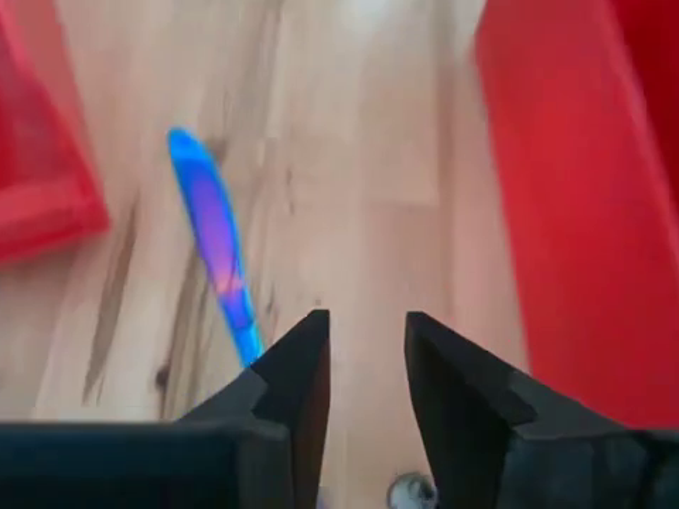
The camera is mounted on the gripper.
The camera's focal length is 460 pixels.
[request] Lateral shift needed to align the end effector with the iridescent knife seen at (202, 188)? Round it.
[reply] 7 cm left
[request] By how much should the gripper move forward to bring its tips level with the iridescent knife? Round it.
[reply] 13 cm
